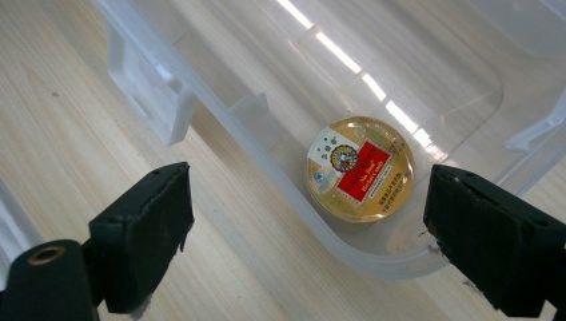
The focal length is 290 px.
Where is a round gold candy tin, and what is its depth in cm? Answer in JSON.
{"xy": [361, 166], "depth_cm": 18.6}
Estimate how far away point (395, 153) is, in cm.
18.6
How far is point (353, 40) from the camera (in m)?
0.230
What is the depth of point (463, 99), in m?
0.218
